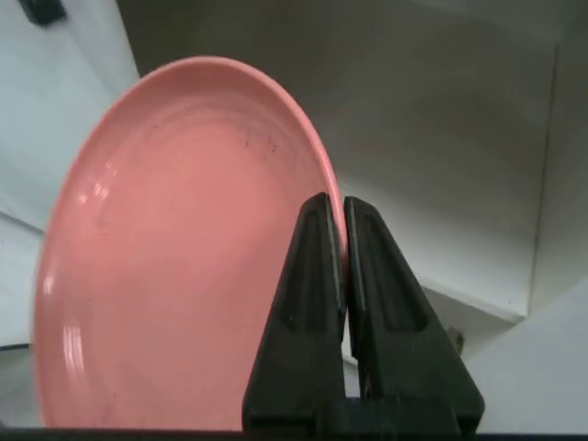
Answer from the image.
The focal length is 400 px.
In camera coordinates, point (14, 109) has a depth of 41 centimeters.
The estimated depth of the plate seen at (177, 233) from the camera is 19 centimeters.
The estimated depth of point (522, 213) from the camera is 42 centimeters.
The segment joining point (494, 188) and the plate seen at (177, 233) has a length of 38 centimeters.
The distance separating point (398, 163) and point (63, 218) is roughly 35 centimeters.
